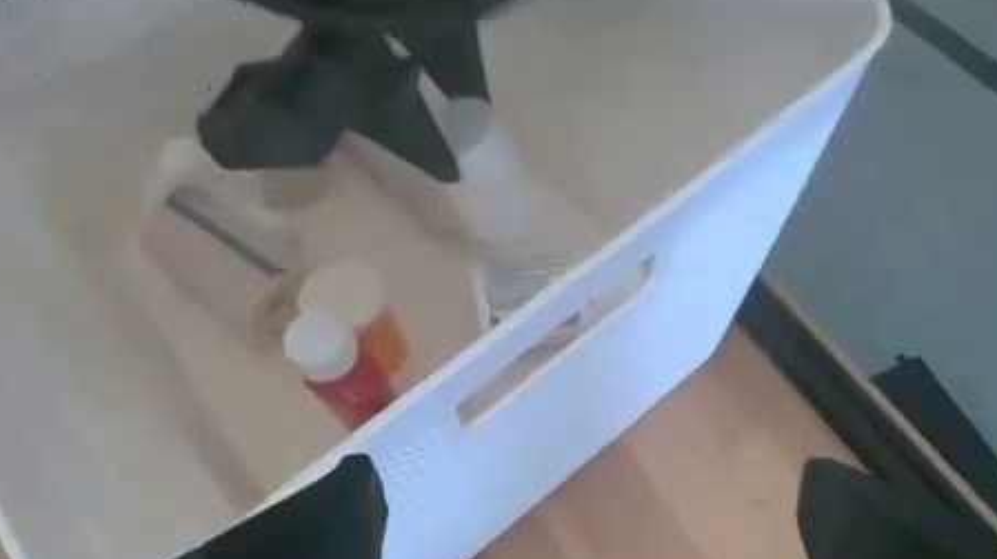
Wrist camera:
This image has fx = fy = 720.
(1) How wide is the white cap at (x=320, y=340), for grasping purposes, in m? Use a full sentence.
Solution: Measured across, the white cap at (x=320, y=340) comes to 0.032 metres.
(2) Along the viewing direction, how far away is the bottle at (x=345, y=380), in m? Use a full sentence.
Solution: In this image, the depth of the bottle at (x=345, y=380) is roughly 0.333 metres.
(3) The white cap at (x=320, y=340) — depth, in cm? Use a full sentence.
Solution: The camera sees the white cap at (x=320, y=340) at a depth of 32.0 centimetres.
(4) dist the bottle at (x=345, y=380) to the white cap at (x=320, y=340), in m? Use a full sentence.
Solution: In the real scene, the bottle at (x=345, y=380) and the white cap at (x=320, y=340) are separated by 0.023 metres, point to point.
